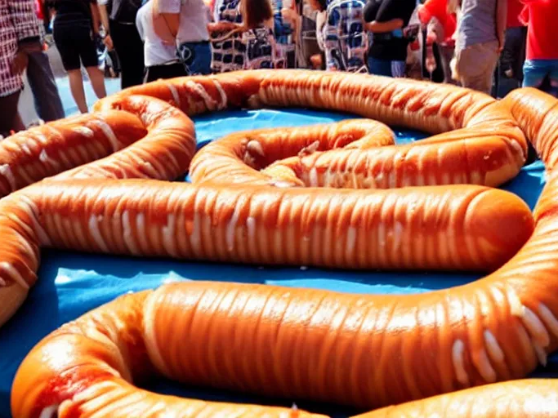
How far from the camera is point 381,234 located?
85.9 inches

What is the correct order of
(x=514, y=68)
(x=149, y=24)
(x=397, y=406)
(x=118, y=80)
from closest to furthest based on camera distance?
(x=397, y=406) < (x=149, y=24) < (x=514, y=68) < (x=118, y=80)

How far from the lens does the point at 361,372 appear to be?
166cm

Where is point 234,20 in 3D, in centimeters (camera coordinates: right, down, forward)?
(-40, -169, 557)

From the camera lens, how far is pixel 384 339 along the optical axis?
1.64 m

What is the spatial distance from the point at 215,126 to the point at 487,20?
262 cm

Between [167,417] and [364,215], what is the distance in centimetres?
102

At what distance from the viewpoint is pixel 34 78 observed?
279 inches

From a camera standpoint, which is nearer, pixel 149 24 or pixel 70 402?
pixel 70 402

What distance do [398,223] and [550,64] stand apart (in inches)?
145

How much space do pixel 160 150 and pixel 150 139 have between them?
0.49 feet

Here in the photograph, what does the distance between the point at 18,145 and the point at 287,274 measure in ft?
5.90

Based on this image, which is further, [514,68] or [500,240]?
[514,68]

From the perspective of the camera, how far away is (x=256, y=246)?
7.68 feet

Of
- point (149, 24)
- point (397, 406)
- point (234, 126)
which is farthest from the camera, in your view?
point (149, 24)

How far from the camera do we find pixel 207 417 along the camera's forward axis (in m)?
1.51

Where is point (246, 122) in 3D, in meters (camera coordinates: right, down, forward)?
(-0.22, -0.60, 4.27)

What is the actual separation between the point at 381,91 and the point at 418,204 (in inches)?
73.4

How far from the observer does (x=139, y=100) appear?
13.1 ft

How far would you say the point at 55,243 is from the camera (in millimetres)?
2688

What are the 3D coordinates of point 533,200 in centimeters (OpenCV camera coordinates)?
(108, -4, 266)

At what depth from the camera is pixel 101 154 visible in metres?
3.50

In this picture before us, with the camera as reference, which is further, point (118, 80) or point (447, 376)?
point (118, 80)
